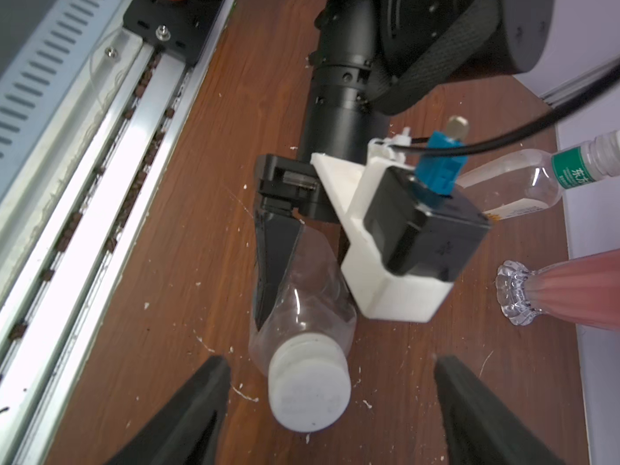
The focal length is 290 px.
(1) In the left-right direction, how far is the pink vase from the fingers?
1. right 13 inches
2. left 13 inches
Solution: 1.
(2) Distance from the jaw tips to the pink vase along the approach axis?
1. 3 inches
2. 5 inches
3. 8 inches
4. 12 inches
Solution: 3.
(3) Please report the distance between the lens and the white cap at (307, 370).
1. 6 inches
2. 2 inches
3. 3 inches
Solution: 1.
